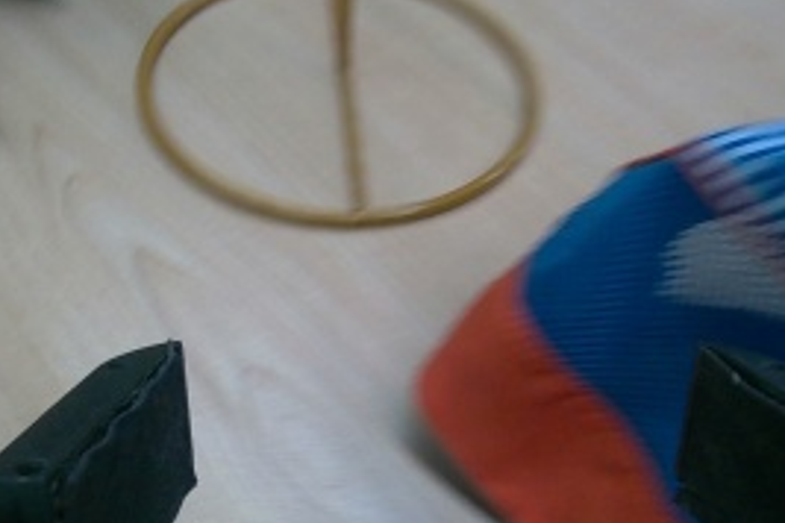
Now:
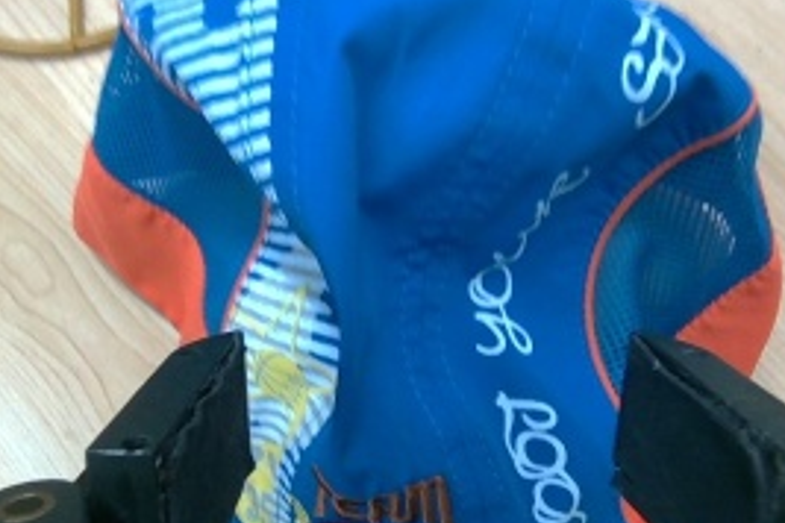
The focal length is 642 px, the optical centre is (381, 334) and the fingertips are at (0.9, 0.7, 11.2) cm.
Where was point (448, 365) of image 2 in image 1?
out of view
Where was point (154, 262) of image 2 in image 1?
[530, 455]
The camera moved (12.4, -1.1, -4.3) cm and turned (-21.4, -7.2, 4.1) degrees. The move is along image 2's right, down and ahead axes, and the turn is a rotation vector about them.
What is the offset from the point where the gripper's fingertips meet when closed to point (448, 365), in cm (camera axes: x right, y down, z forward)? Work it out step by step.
In image 1: out of view, so can't triangulate
Depth by eye ≈ 13.4 cm
Right of the camera = (x - centre x) · depth / focal length = (448 - 381) · 13.4 / 642 = 1.4 cm
Down from the camera = (y - centre y) · depth / focal length = (365 - 334) · 13.4 / 642 = 0.6 cm
Offset = (right, down, depth) - fingertips = (1.4, 0.6, 13.4) - (0.9, 0.7, 11.2) = (0.5, -0.1, 2.2) cm
Between the fingers? no
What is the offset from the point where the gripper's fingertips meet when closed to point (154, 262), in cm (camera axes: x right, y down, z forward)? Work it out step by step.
In image 1: (530, 455)
Lens distortion: small
Corrected for the turn = (530, 455) rotated by (21.4, 7.2, -4.1) degrees = (619, 198)
Disparity in x = 619 - 154 = 465 px
Pixels from centre = 619 - 381 = 238 px
Depth = (focal length · move right - pixels from centre · move ahead) / disparity = (642 · 12.4 - 238 · (-4.3)) / 465 = (7960.8 - (-1023.4)) / 465 = 8984.2 / 465 = 19.3 cm
Right of the camera = (x - centre x) · depth / focal length = (154 - 381) · 19.3 / 642 = -6.8 cm
Down from the camera = (y - centre y) · depth / focal length = (262 - 334) · 19.3 / 642 = -2.2 cm
Offset = (right, down, depth) - fingertips = (-6.8, -2.2, 19.3) - (0.9, 0.7, 11.2) = (-7.7, -2.9, 8.1) cm
Between the fingers? no
